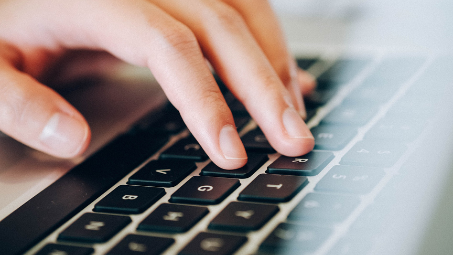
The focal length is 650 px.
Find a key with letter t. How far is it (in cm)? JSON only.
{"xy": [273, 188], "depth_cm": 17.0}
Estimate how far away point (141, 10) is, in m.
0.218
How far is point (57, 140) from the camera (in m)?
0.202
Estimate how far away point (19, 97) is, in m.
0.203
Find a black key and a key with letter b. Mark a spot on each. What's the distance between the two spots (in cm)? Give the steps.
Black key: at (94, 227), depth: about 16.3 cm
Key with letter b: at (129, 199), depth: about 17.4 cm
Gap in the image plane: about 0.9 cm
Depth gap = 17.4 - 16.3 = 1.1 cm
Straight-line distance = sqrt(gap in the image plane^2 + depth gap^2) = sqrt(0.9^2 + 1.1^2) = 1.4 cm
